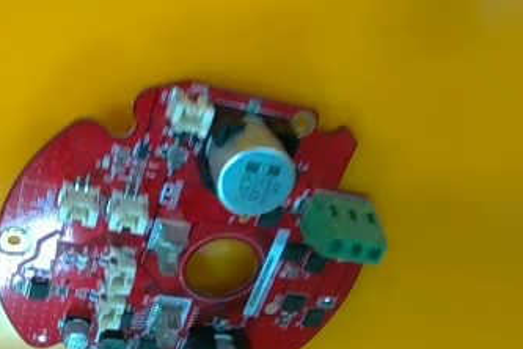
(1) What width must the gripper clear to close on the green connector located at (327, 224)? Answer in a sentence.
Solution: That'd be about 0.019 meters.
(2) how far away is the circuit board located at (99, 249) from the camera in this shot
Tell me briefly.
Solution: Maybe 0.143 meters.
